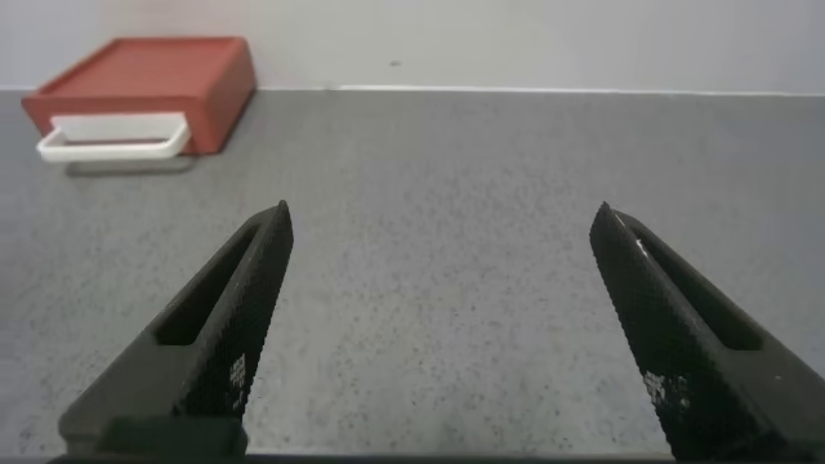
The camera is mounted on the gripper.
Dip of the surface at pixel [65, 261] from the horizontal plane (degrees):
0
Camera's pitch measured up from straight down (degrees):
49
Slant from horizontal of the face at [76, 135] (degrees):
88
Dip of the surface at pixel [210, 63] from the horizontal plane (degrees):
6
